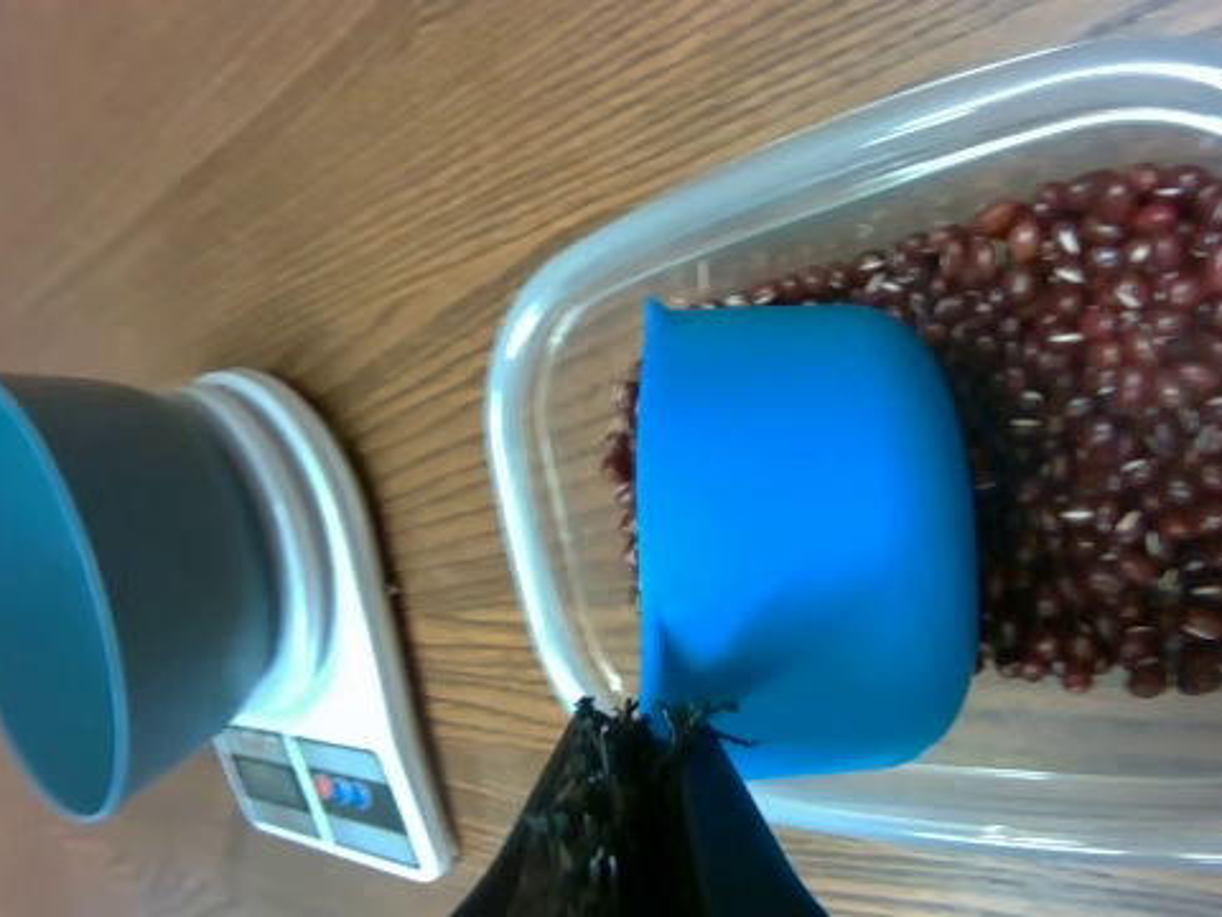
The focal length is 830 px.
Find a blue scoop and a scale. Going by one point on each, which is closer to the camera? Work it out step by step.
Blue scoop: at (803, 472), depth ≈ 11.3 cm
Scale: at (322, 750), depth ≈ 34.9 cm
Depths: 11.3 < 34.9
Answer: blue scoop
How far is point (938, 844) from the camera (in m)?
0.212
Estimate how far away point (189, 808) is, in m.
0.496
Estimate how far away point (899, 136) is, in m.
0.118
